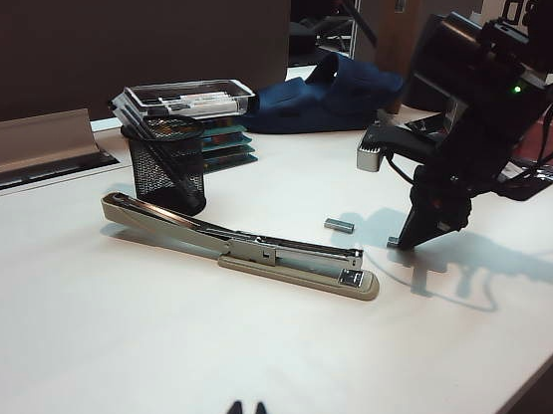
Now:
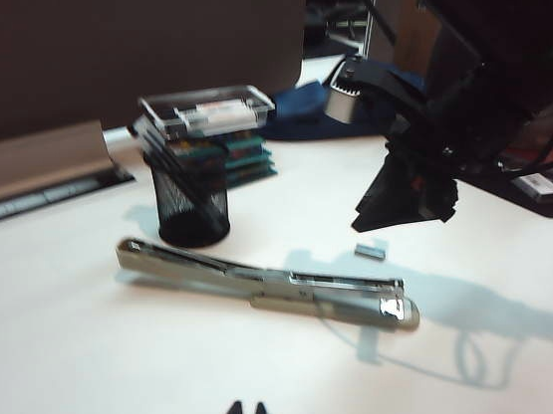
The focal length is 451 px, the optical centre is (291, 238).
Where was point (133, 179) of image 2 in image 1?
[116, 162]
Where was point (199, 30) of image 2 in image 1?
[186, 26]
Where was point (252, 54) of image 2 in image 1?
[238, 52]
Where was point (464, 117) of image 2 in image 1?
moved
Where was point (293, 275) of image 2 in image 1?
[260, 238]
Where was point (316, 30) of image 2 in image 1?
[304, 38]
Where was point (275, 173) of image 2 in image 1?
[255, 159]
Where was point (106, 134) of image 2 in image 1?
[94, 125]
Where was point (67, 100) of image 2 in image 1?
[55, 87]
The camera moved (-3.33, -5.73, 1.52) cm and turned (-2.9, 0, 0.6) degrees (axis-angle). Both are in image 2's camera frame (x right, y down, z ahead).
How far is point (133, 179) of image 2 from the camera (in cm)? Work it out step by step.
Same point in image 1: (116, 162)
Lens distortion: small
With the camera's turn undone = (116, 162) rotated by (2.9, 0, -0.6) degrees = (113, 140)
Parallax in y = 140 - 179 = -39 px
Pixels from centre = 140 - 238 = -98 px
Depth = (focal length · move down - pixels from centre · move ahead) / parallax = (451 · (-5.73) - (-98) · 1.52) / (-39) = (-2584.23 - (-148.96)) / (-39) = -2435.27 / (-39) = 62.4 cm
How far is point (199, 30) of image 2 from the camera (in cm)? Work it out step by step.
Same point in image 1: (186, 26)
Lens distortion: small
With the camera's turn undone = (186, 26) rotated by (2.9, 0, -0.6) degrees = (181, -1)
Parallax in y = -1 - 30 = -31 px
Pixels from centre = -1 - 238 = -239 px
Depth = (focal length · move down - pixels from centre · move ahead) / parallax = (451 · (-5.73) - (-239) · 1.52) / (-31) = (-2584.23 - (-363.28)) / (-31) = -2220.95 / (-31) = 71.6 cm
